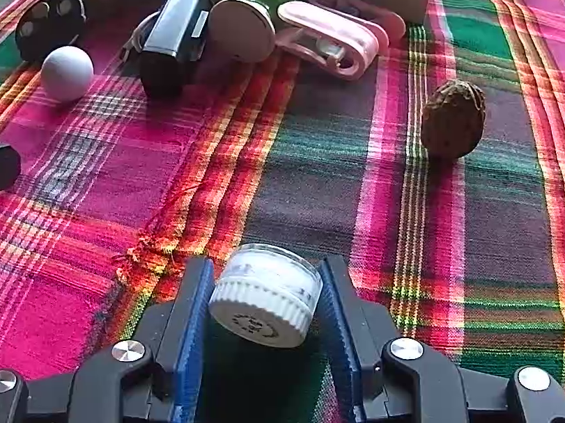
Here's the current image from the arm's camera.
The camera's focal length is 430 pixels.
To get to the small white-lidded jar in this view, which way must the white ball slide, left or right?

Right

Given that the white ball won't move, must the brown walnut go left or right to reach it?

Left

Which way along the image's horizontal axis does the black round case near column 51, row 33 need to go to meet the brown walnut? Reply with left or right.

Right

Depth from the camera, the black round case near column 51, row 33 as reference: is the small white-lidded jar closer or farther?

Closer

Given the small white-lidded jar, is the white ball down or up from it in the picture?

Up

